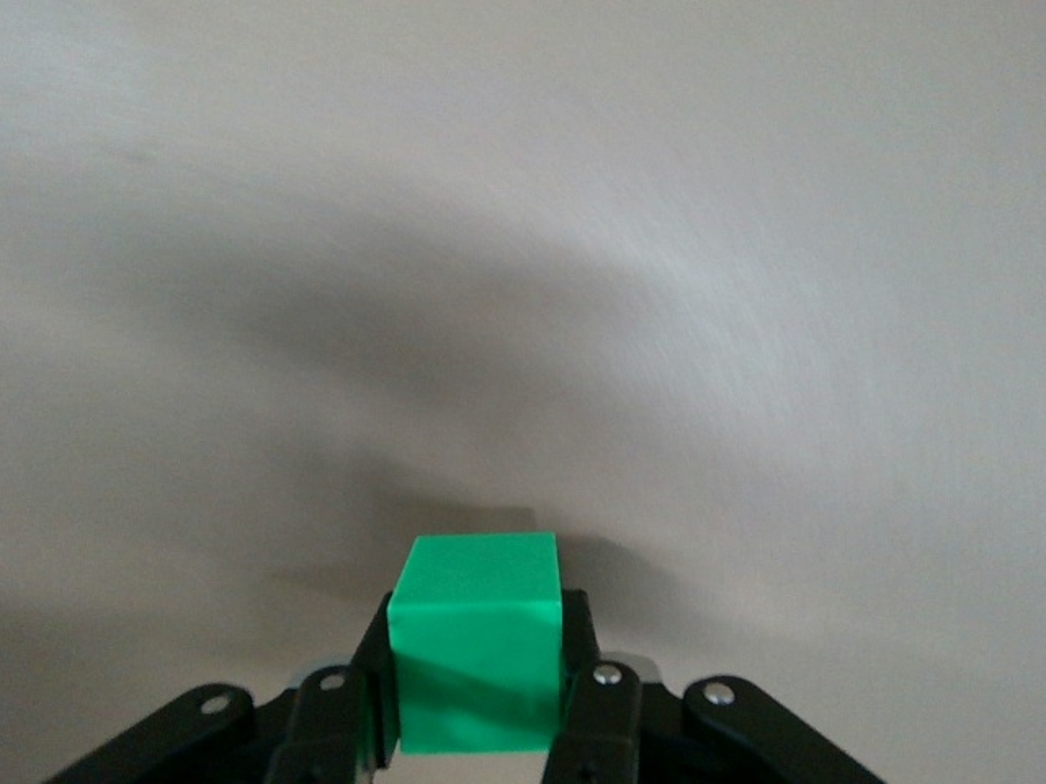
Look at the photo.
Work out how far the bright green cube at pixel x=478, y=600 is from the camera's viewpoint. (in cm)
About 12.6 cm.
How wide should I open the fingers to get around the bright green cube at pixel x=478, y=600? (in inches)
About 1.3 in.
